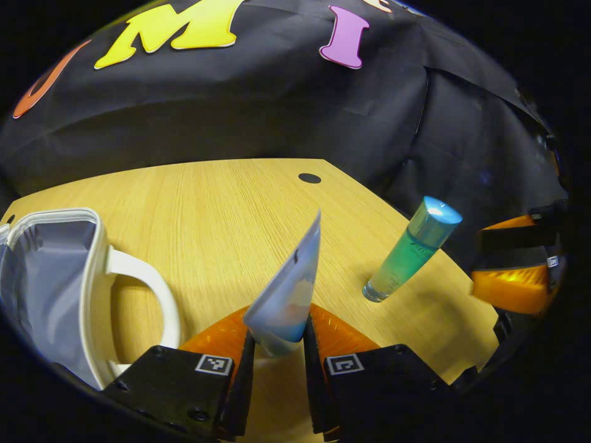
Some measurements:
Q1. So how far is the green bottle at pixel (412, 248) from point (339, 345)?
(A) 0.191 m (B) 0.102 m
A1. B

Q2. Can you see whether the green bottle at pixel (412, 248) or point (417, 288) is farther from the camera?
(A) point (417, 288) (B) the green bottle at pixel (412, 248)
A2. A

Q3. Which object, point (150, 320) or point (339, 345), has more distance to the camera?
(A) point (150, 320) (B) point (339, 345)
A3. A

Q4. how far is point (417, 288) from point (311, 112) in real life
(A) 0.232 m (B) 0.056 m (C) 0.114 m (D) 0.474 m
A4. D

Q5. Taking 0.6 m as the threshold, is point (311, 112) beyond it from the camera?
(A) Yes (B) No
A5. B

Q6. Which of point (185, 256) and point (187, 207) is at the greater distance from the camera?
(A) point (185, 256) (B) point (187, 207)
A6. B

Q7. Range to point (448, 192)?
(A) 0.520 m (B) 0.369 m
A7. A

